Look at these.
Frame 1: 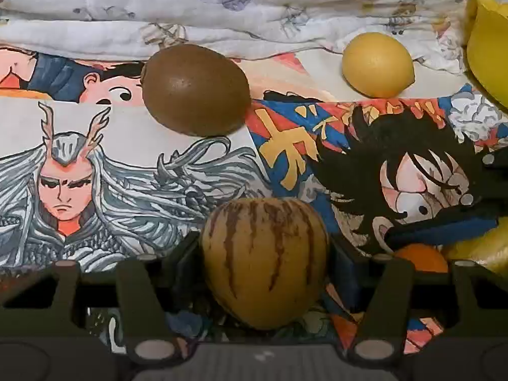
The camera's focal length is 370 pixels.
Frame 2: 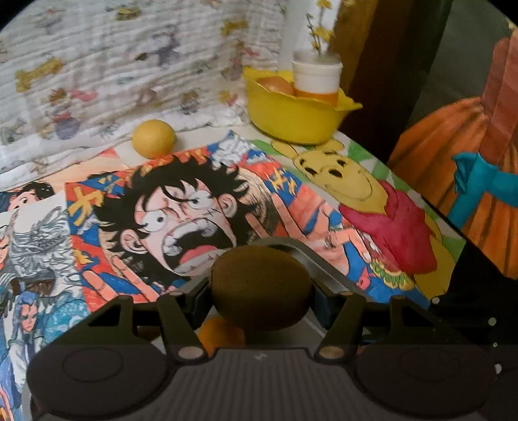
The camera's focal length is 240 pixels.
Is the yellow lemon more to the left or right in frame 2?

left

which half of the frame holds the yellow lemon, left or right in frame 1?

right

